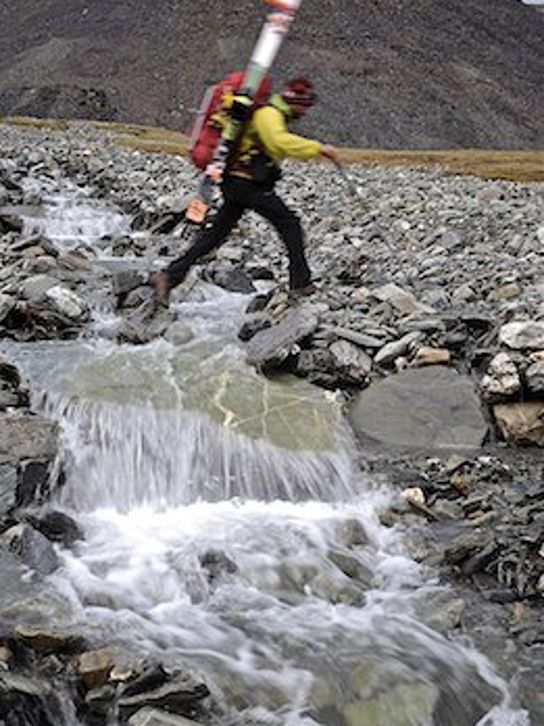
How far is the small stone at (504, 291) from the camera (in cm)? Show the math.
Opposite edges: (488, 297), (520, 288)
Real span ≈ 35.4 cm
Span in the image = √((520 - 488)² + (297 - 288)²) = 33 px
Focal length ≈ 890 px
Distance from the camera = focal length · real span / span in the image = 890 · 35.4 / 33 = 954.7 cm
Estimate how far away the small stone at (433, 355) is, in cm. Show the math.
Opposite edges: (412, 359), (451, 357)
Real span ≈ 37.0 cm
Span in the image = √((451 - 412)² + (359 - 357)²) = 39 px
Distance from the camera = focal length · real span / span in the image = 890 · 37.0 / 39 = 844.4 cm
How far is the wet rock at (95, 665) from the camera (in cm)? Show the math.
Opposite edges: (95, 649), (95, 686)
Real span ≈ 19.3 cm
Span in the image = 686 - 649 = 37 px
Distance from the camera = focal length · real span / span in the image = 890 · 19.3 / 37 = 464.2 cm
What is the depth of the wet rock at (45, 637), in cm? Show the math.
Opposite edges: (14, 638), (85, 642)
Real span ≈ 37.7 cm
Span in the image = √((85 - 14)² + (642 - 638)²) = 71 px
Distance from the camera = focal length · real span / span in the image = 890 · 37.7 / 71 = 472.6 cm
